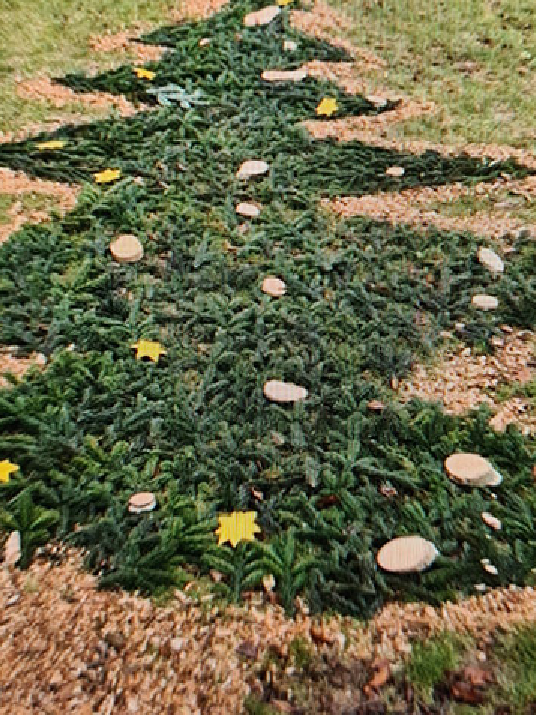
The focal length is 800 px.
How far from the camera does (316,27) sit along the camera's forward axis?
15.1ft

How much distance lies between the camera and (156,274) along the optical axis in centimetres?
298

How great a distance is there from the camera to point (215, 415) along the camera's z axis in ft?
7.91

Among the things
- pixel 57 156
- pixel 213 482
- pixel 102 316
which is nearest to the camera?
pixel 213 482

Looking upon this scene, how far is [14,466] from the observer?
2.20m

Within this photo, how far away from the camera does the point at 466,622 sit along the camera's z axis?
6.42 ft

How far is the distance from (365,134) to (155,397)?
1997mm

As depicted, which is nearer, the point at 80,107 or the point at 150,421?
the point at 150,421

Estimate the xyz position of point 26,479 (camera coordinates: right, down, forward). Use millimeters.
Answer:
(-660, 334, 2180)

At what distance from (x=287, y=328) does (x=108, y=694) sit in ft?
4.43

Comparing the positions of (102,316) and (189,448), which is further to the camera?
(102,316)

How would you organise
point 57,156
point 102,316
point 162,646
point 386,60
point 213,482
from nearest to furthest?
point 162,646, point 213,482, point 102,316, point 57,156, point 386,60

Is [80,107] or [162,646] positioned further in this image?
[80,107]

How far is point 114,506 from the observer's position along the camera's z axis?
2.12 metres

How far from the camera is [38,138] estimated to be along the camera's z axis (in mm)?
3627

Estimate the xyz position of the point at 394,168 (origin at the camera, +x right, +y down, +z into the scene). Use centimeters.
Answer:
(57, -85, 358)

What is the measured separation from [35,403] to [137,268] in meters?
0.79

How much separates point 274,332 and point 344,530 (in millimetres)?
810

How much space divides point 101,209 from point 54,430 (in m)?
1.22

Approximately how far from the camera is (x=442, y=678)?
184cm

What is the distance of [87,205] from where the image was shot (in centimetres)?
324

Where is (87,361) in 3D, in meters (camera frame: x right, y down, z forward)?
(-0.57, 0.01, 2.53)

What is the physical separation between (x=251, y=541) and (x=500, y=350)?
118 centimetres
